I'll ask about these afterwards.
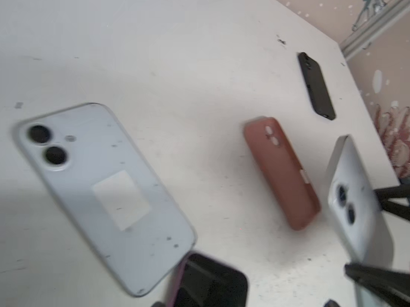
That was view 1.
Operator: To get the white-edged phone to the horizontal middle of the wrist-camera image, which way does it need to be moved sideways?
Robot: right
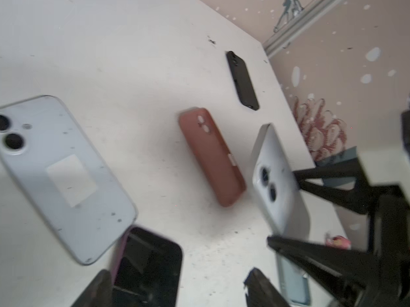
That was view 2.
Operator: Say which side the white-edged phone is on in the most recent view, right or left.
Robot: left
